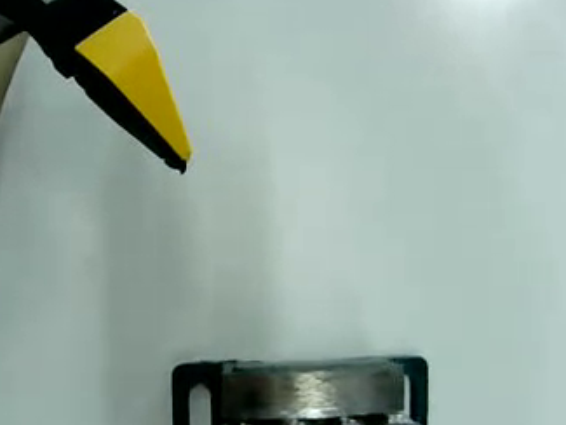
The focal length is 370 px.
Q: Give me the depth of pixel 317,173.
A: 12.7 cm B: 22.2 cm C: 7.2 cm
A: B
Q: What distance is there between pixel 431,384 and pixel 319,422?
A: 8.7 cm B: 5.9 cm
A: A
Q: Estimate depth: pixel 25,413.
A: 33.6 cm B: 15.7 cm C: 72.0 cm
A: B
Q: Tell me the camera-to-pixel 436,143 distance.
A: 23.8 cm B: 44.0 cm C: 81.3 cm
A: A
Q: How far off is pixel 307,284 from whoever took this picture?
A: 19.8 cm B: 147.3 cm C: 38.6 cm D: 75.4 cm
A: A
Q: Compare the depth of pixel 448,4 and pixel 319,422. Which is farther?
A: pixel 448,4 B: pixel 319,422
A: A
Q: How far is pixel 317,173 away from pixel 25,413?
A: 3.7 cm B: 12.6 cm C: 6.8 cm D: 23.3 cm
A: D
